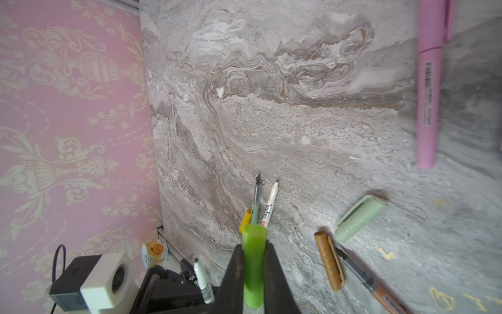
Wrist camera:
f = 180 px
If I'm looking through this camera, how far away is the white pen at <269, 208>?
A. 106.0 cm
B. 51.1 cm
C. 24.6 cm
C
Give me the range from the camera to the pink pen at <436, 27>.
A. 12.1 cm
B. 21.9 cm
A
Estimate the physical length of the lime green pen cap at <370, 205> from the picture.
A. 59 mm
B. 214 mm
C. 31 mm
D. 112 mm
A
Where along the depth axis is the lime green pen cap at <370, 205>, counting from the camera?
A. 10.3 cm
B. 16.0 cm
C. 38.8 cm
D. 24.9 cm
B
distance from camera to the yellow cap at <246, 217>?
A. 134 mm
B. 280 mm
B
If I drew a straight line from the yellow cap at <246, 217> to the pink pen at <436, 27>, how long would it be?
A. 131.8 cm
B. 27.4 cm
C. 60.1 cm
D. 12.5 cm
B
